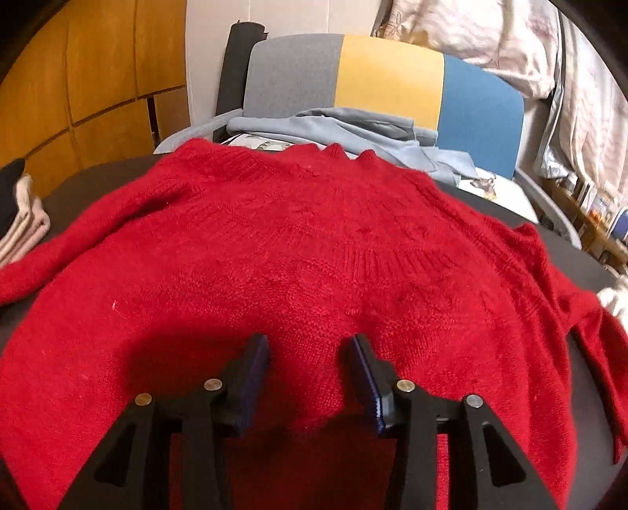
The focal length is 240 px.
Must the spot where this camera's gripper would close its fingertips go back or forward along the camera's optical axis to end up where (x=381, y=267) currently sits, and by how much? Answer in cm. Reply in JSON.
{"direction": "forward", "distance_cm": 3.1}

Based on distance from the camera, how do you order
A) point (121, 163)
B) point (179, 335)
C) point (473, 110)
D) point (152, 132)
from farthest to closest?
1. point (152, 132)
2. point (473, 110)
3. point (121, 163)
4. point (179, 335)

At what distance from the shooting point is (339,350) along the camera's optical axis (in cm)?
11.3

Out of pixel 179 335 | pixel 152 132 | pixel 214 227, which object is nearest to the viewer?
pixel 179 335

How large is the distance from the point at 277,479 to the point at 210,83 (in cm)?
152.2

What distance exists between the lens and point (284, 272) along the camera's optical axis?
0.14 meters

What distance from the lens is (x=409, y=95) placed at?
0.62 metres

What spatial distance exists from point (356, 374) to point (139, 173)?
0.48 meters

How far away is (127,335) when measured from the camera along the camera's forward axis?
0.10m

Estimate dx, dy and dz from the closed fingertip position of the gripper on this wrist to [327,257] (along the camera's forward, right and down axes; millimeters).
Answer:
(30, 11, -47)

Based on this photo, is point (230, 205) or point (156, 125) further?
point (156, 125)

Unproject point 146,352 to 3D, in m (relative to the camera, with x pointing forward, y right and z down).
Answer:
(0.101, -0.086, 0.042)

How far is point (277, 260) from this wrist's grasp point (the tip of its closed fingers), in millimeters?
53

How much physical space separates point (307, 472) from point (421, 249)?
0.17m

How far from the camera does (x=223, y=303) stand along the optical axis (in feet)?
0.41

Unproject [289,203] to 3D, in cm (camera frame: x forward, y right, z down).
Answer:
(20.2, -1.7, -6.0)

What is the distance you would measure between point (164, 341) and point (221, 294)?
0.139 feet

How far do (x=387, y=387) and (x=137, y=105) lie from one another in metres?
1.30

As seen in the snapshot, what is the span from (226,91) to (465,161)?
3.323 feet

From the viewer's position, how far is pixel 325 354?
11.1cm

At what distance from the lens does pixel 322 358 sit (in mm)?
109

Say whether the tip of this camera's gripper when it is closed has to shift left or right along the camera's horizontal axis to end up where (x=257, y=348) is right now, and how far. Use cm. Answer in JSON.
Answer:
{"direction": "left", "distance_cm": 2.3}

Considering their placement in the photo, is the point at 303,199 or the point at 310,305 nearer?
the point at 310,305

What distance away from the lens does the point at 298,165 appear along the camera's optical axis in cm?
24.2

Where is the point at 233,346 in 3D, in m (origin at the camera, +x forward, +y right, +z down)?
(0.113, -0.038, 0.037)

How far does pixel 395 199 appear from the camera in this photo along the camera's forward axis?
0.766 feet

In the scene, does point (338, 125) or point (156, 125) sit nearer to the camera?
point (338, 125)
